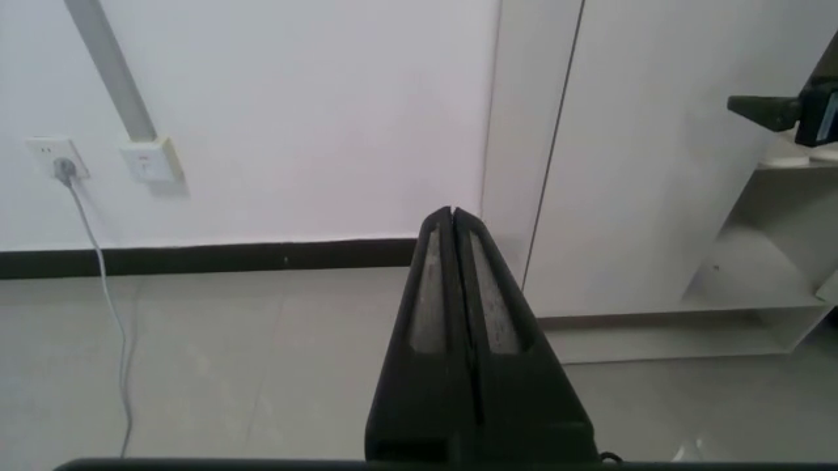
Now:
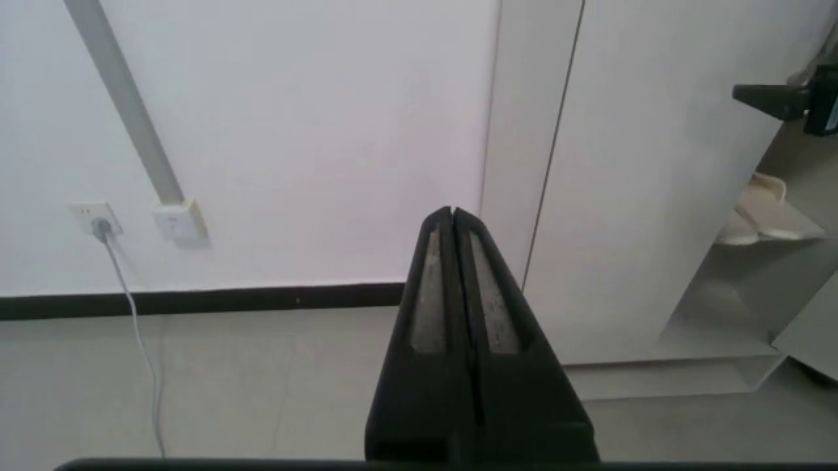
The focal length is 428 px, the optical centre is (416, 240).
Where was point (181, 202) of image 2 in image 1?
[153, 138]
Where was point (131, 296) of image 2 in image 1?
[101, 253]
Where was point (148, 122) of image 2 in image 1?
[113, 37]
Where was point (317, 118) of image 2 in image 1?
[304, 36]
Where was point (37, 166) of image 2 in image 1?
out of view
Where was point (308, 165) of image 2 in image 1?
[295, 95]
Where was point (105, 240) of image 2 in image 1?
[69, 184]
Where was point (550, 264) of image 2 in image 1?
[573, 179]
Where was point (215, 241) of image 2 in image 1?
[193, 187]
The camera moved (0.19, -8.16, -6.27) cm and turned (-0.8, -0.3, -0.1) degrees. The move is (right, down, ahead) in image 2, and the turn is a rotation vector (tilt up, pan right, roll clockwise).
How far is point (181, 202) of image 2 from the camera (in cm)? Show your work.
Same point in image 1: (153, 138)
Lens distortion: small
Corrected for the turn = (153, 138) rotated by (0.8, 0.3, 0.1) degrees = (155, 132)
Parallax in y = 132 - 202 = -70 px
Pixels from centre = 132 - 240 = -108 px
Depth = (focal length * move down - pixels from centre * move ahead) / parallax = (428 * (-8.16) - (-108) * (-6.27)) / (-70) = (-3492.48 - 677.16) / (-70) = -4169.64 / (-70) = 59.6 cm
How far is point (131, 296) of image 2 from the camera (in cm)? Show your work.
Same point in image 1: (101, 253)
Lens distortion: small
Corrected for the turn = (101, 253) rotated by (0.8, 0.3, 0.1) degrees = (105, 246)
Parallax in y = 246 - 296 = -50 px
Pixels from centre = 246 - 240 = 6 px
Depth = (focal length * move down - pixels from centre * move ahead) / parallax = (428 * (-8.16) - 6 * (-6.27)) / (-50) = (-3492.48 - (-37.62)) / (-50) = -3454.86 / (-50) = 69.1 cm
